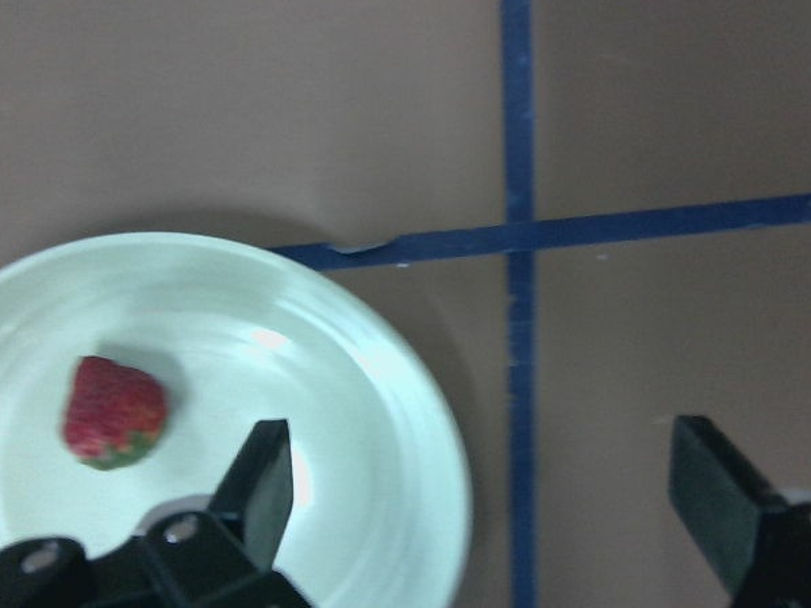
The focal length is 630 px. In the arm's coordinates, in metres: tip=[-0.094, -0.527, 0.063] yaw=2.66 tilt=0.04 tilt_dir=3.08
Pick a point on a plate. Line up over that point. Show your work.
Plate: pixel (250, 338)
Where the gripper would land: (465, 361)
Gap right in the picture ≈ -0.071 m
Gap up in the picture ≈ 0.011 m
Picture right, in the arm's axes = (cos(yaw), sin(yaw)) = (cos(2.66), sin(2.66)) = (-0.886, 0.463)
Picture up, in the arm's axes = (-sin(yaw), cos(yaw)) = (-0.463, -0.886)
Move = gap right * picture right + gap up * picture up = -0.071 * (-0.886, 0.463) + 0.011 * (-0.463, -0.886) = (0.058, -0.043) m
Goal = tip + move = (-0.094, -0.527) + (0.058, -0.043) = (-0.036, -0.570) m
Distance to move = sqrt(0.058^2 + (-0.043)^2) = 0.072 m
Lined up to begin with (within 0.02 m)? 0.072 >= 0.02, so no
